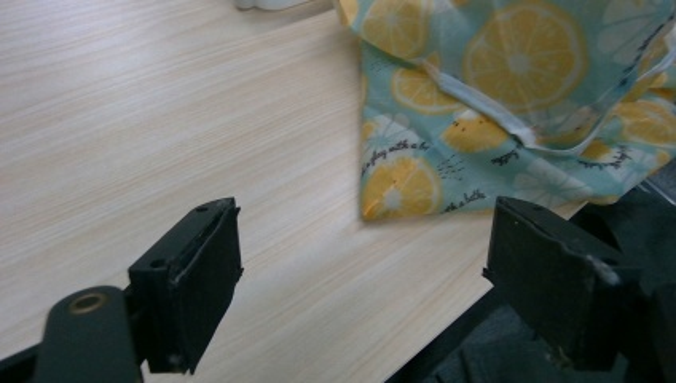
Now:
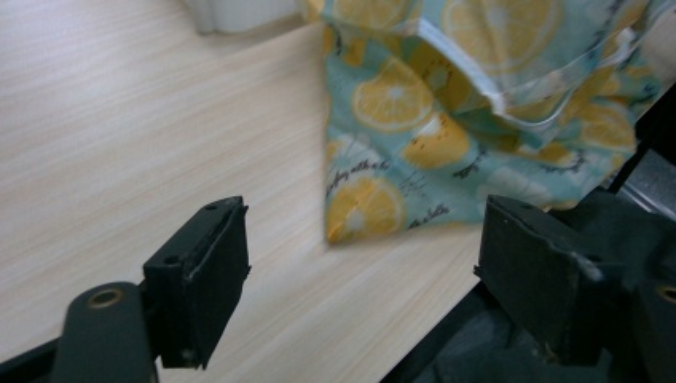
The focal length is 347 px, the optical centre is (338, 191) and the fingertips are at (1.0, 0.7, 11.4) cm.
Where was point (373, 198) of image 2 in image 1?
[412, 178]
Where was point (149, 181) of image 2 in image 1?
[187, 150]
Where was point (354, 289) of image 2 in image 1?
[389, 267]
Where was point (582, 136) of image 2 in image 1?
[624, 133]
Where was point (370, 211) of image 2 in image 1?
[408, 190]
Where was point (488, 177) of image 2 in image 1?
[528, 167]
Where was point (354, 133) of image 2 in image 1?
[392, 113]
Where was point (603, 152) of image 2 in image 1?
[647, 149]
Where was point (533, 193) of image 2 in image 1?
[572, 186]
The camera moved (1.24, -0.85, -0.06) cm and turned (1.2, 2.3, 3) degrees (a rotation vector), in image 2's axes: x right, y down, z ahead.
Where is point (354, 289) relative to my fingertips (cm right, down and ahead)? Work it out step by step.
Match in image 1: (389, 267)
Lens distortion: small
With the camera's turn undone = (389, 267) rotated by (-1.2, -2.3, -3) degrees = (379, 272)
Parallax in x = 379 − 354 = 25 px
Pixels from centre = 379 − 338 = 41 px
Depth = (focal length × move right − pixels from centre × move ahead) / parallax = (347 × 1.24 − 41 × (-0.06)) / 25 = (430.28 − (-2.46)) / 25 = 432.74 / 25 = 17.3 cm
Right of the camera = (x − centre x) × depth / focal length = (354 − 338) × 17.3 / 347 = 0.8 cm
Down from the camera = (y − centre y) × depth / focal length = (289 − 191) × 17.3 / 347 = 4.9 cm
From the fingertips = (right, down, depth) − fingertips = (0.8, 4.9, 17.3) − (1.0, 0.7, 11.4) = (-0.2, 4.2, 5.9) cm
Between the fingers? no
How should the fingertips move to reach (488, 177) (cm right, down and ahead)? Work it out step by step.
Match in image 1: (528, 167)
Lens distortion: small
With the camera's turn undone = (528, 167) rotated by (-1.2, -2.3, -3) degrees = (509, 165)
Parallax in x = 509 − 488 = 21 px
Pixels from centre = 509 − 338 = 171 px
Depth = (focal length × move right − pixels from centre × move ahead) / parallax = (347 × 1.24 − 171 × (-0.06)) / 21 = (430.28 − (-10.26)) / 21 = 440.54 / 21 = 21.0 cm
Right of the camera = (x − centre x) × depth / focal length = (488 − 338) × 21.0 / 347 = 9.1 cm
Down from the camera = (y − centre y) × depth / focal length = (177 − 191) × 21.0 / 347 = -0.8 cm
From the fingertips = (right, down, depth) − fingertips = (9.1, -0.8, 21.0) − (1.0, 0.7, 11.4) = (8.1, -1.5, 9.6) cm
Between the fingers? no
